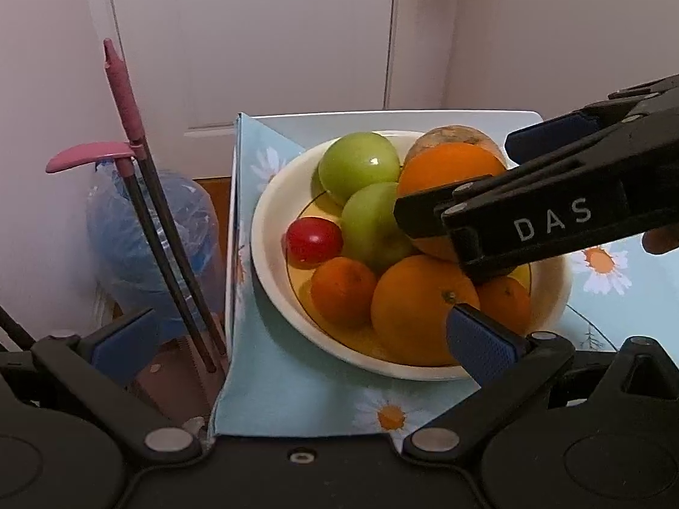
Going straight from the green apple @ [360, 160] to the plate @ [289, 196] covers 5 cm.
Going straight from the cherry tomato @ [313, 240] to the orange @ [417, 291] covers 8 cm.
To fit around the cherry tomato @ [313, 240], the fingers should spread 4 cm.
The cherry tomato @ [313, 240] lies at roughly 27 cm from the camera.
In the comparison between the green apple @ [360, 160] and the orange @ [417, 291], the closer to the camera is the orange.
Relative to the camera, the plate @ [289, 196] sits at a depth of 30 cm.
